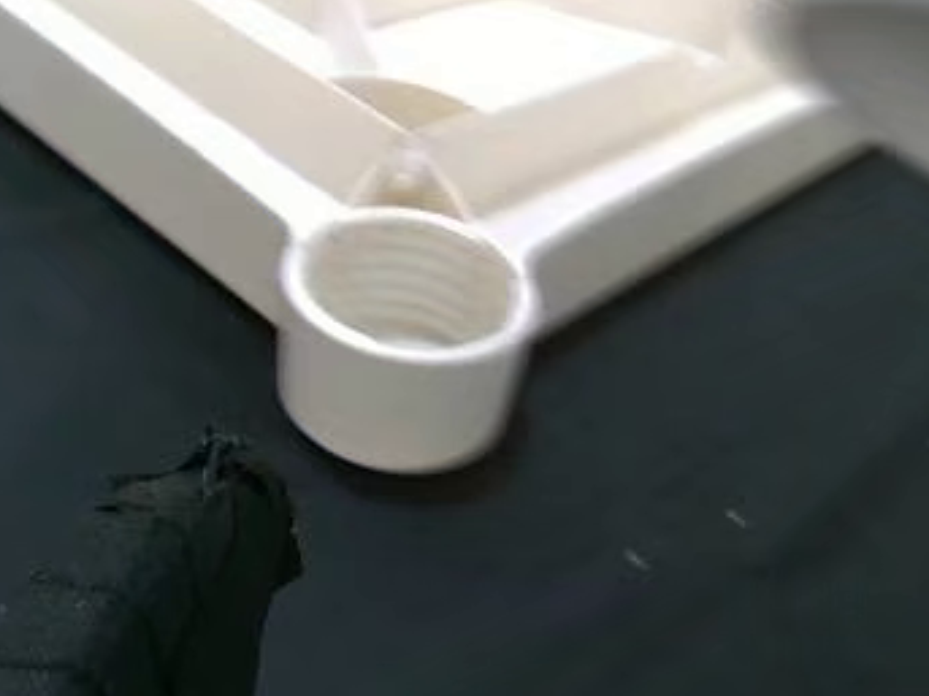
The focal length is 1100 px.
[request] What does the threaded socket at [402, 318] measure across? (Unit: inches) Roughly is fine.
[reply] Approx. 2in
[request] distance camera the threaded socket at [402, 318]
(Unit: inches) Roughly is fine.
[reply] Approx. 10in
